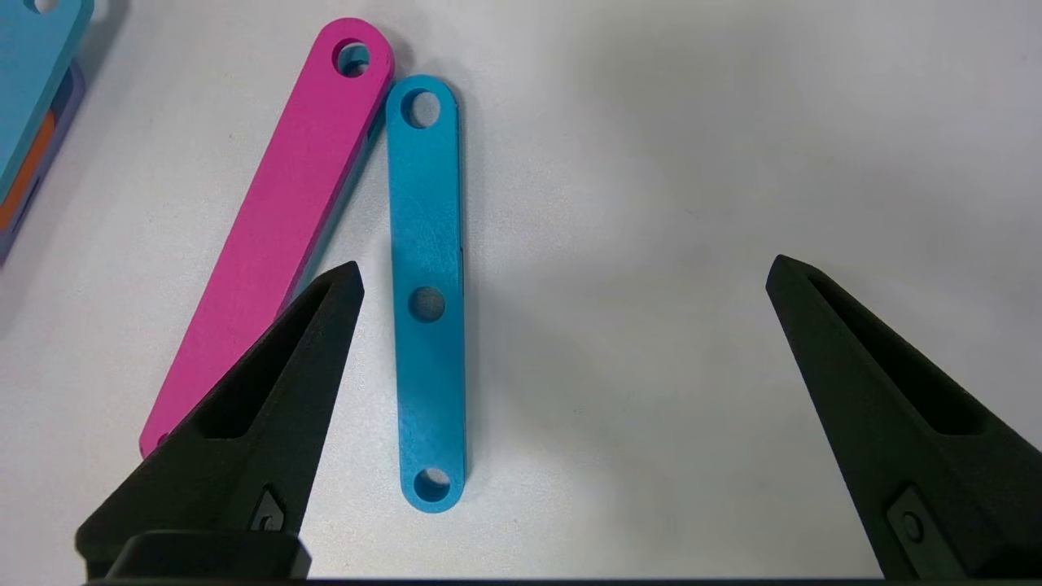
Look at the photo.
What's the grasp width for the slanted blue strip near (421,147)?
Around 18 mm

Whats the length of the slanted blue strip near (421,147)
Around 116 mm

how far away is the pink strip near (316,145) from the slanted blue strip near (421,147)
Around 26 mm

